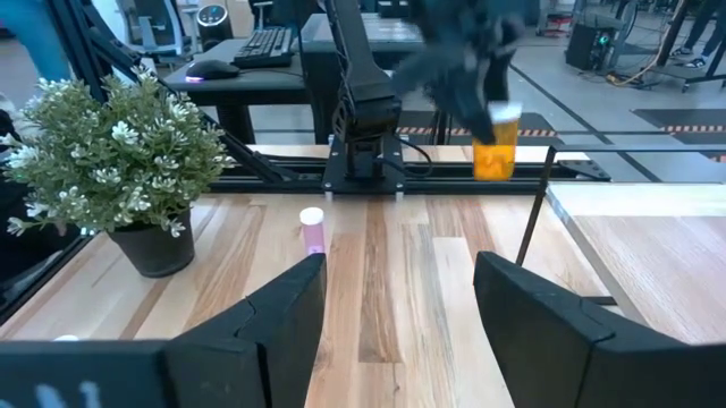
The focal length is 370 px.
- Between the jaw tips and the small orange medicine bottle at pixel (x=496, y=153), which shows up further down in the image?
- the jaw tips
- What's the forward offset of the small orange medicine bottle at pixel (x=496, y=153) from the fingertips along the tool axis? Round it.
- about 26 cm
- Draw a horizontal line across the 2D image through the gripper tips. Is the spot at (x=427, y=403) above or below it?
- below
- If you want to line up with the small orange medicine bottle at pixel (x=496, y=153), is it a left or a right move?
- right
